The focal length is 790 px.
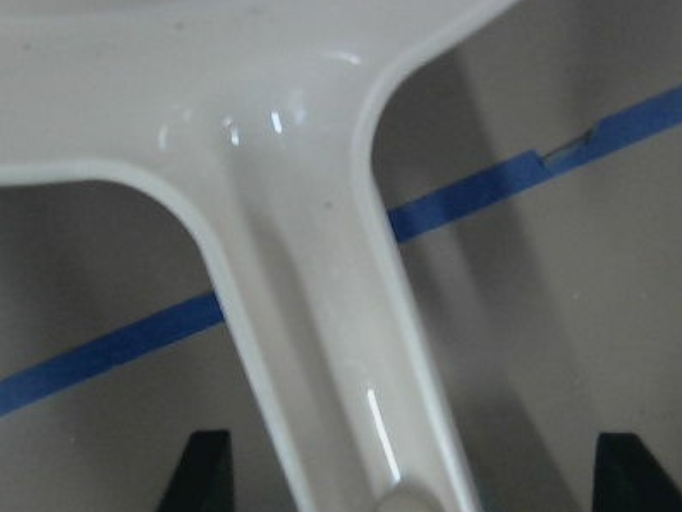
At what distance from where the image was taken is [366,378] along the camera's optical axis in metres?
0.146

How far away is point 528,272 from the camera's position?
0.210m

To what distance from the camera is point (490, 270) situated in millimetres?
208

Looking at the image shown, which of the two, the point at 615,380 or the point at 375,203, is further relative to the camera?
the point at 615,380

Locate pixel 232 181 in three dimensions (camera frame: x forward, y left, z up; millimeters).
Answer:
(153, 21, 14)

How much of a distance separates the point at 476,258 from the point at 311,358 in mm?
75

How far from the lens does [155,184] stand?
157 millimetres

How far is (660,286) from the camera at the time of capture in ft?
0.709

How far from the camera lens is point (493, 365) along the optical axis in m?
0.219

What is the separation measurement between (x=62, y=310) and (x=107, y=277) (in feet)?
0.047

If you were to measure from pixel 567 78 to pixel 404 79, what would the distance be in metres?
0.048

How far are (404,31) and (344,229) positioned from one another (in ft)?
0.164

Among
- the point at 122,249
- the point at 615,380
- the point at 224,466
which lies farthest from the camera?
the point at 615,380

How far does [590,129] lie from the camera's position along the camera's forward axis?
0.648 feet

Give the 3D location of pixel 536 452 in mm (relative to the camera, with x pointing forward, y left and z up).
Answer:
(231, -57, -58)

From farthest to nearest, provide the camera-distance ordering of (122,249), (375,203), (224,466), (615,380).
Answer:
1. (615,380)
2. (122,249)
3. (375,203)
4. (224,466)

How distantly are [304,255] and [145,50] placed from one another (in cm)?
5.9

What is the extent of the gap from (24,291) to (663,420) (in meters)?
0.181

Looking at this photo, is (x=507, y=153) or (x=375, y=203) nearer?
(x=375, y=203)

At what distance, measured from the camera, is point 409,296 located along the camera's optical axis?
0.148 meters

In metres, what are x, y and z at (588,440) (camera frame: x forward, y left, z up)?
(0.232, -0.073, -0.054)

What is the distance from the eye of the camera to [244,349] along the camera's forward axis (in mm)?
146

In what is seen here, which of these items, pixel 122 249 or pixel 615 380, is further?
pixel 615 380
